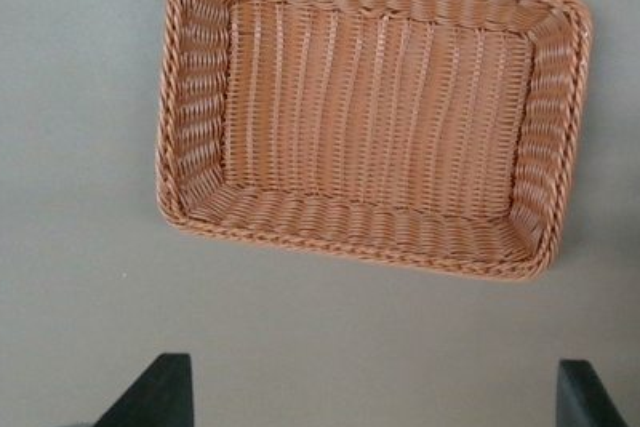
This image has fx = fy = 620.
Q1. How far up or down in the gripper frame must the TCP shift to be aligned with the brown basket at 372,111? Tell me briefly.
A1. Around 70 mm up, I think.

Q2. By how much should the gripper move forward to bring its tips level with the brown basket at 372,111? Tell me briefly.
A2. 410 mm from the fingertips.

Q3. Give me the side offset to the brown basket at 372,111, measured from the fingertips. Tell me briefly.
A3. 29 mm left, approximately.

